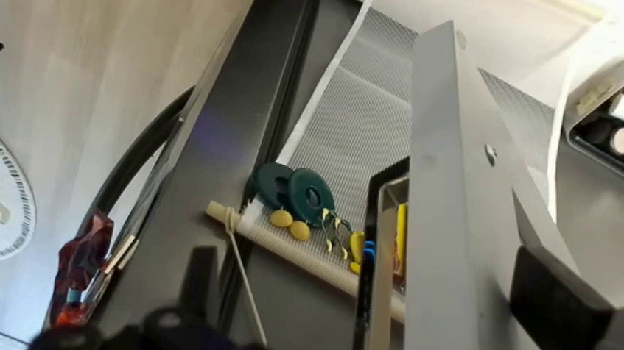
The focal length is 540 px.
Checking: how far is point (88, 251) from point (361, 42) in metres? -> Somewhere around 0.446 m.
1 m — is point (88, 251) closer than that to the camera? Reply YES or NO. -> YES
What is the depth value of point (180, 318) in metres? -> 0.113 m from the camera.
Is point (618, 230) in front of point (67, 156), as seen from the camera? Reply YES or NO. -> YES
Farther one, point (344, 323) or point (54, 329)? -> I think point (344, 323).
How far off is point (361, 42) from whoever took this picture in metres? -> 0.733 m, roughly.
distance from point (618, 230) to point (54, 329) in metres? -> About 0.822 m, straight-line.
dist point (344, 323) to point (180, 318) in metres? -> My estimate is 0.315 m.
